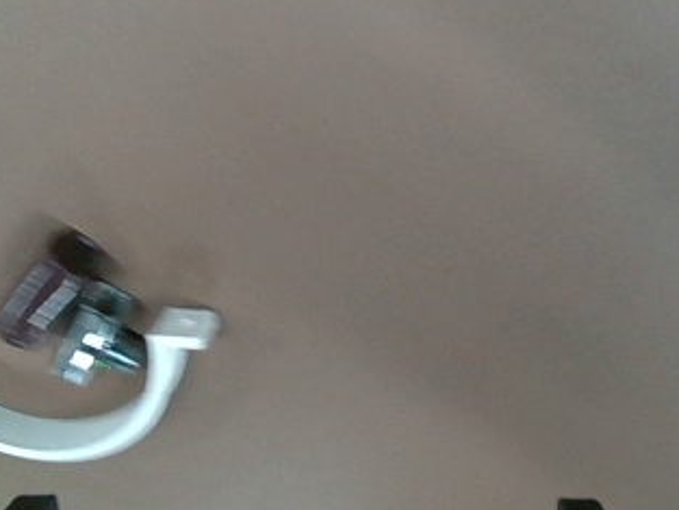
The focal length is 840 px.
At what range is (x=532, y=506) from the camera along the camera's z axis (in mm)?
476

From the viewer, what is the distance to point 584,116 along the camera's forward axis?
35.5cm

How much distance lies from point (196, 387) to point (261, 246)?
99 millimetres

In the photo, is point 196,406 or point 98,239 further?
point 196,406

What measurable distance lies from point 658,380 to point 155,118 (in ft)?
0.910

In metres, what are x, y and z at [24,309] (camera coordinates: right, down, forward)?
(-0.152, 0.026, 0.412)

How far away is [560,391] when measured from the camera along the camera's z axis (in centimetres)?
43.2

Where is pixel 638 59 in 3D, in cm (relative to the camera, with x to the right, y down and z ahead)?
(12.3, -8.0, 34.0)

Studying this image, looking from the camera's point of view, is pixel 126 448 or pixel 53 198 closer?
pixel 53 198

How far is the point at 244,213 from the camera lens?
40.0 cm

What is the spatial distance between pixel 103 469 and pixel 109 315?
0.123 m

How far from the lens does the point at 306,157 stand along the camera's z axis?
0.380 m

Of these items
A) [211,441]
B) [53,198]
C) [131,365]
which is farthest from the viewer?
[211,441]

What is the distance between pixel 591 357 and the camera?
16.47 inches

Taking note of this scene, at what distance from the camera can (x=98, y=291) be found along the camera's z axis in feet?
1.388

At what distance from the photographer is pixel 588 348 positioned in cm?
41.6

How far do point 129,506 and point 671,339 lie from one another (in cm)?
32.7
